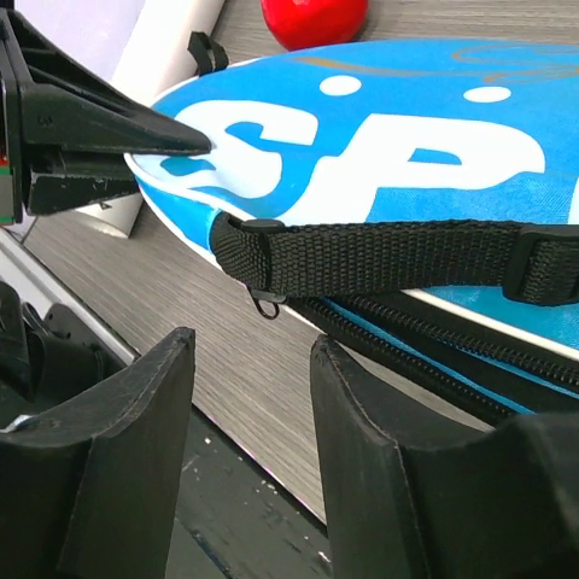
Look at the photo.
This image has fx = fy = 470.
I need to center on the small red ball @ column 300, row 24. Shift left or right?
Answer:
Confirmed: right.
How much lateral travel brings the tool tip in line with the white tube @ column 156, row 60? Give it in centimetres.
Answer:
About 9.0 cm to the left.
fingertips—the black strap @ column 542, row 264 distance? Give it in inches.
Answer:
Looks like 3.3 in.
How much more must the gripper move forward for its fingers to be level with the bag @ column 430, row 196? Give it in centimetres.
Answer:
Roughly 4.2 cm.
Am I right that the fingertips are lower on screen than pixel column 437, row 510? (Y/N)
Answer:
N.
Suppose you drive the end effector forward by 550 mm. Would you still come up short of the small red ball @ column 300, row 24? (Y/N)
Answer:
N
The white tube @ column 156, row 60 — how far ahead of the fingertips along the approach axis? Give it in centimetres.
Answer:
34.0 cm from the fingertips.
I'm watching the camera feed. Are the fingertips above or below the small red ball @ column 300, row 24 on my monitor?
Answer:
In the shot, the fingertips are below the small red ball @ column 300, row 24.
